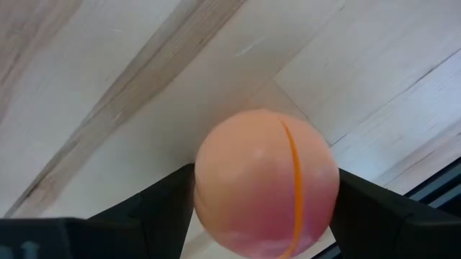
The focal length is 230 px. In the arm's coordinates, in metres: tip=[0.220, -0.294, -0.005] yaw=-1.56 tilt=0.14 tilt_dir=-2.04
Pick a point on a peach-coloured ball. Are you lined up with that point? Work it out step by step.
Peach-coloured ball: at (243, 198)
Going straight down, the gripper lands at: (254, 172)
Error right in the picture ~ -0.010 m
Error up in the picture ~ 0.010 m, ignoring height (the point only appears below the landing spot because of the viewpoint)
Picture right, in the arm's axes = (cos(yaw), sin(yaw)) = (cos(-1.56), sin(-1.56)) = (0.011, -1.000)
Picture up, in the arm's axes = (-sin(yaw), cos(yaw)) = (1.000, 0.011)
Move = error right * picture right + error up * picture up = -0.010 * (0.011, -1.000) + 0.010 * (1.000, 0.011) = (0.010, 0.010) m
Target = tip + move = (0.220, -0.294) + (0.010, 0.010) = (0.230, -0.284) m
Distance to move = sqrt(0.010**2 + 0.010**2) = 0.014 m
Lined up (within 0.02 m)? 0.014 < 0.02, so yes
